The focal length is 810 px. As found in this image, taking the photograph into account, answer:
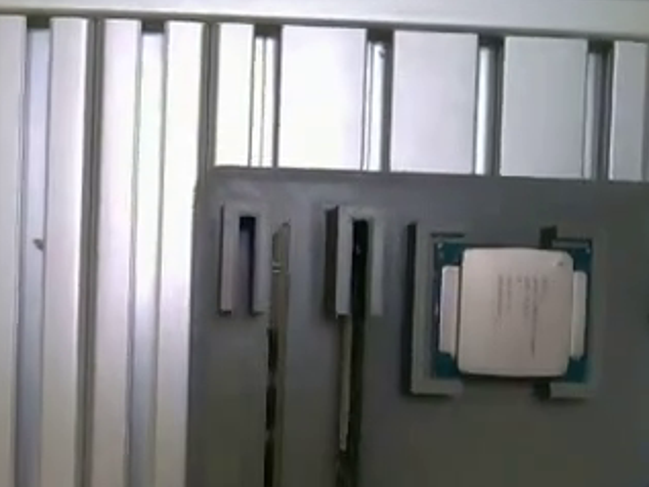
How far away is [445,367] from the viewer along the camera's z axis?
273 mm

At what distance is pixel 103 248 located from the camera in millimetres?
277

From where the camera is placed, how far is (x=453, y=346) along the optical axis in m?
0.272

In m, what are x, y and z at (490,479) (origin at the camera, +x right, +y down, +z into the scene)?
(0.057, 0.082, 0.283)

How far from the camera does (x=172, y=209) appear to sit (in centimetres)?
28.1

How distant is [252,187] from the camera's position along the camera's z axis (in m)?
0.279

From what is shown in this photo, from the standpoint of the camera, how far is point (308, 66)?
11.56 inches

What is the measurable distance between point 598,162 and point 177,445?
0.182 metres

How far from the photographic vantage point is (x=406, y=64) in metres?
0.299

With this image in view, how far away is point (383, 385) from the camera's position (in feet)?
0.916

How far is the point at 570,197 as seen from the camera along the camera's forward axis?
0.975ft

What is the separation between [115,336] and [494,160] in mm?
149

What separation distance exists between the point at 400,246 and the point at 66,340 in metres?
0.120

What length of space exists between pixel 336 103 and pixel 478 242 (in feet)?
0.227

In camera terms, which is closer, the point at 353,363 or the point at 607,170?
the point at 353,363

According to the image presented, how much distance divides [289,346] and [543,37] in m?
0.143

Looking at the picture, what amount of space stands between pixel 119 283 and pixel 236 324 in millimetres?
44

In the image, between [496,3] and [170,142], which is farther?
[496,3]

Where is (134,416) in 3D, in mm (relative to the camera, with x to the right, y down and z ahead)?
(-67, 61, 274)

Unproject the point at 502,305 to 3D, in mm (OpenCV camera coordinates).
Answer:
(58, 21, 275)
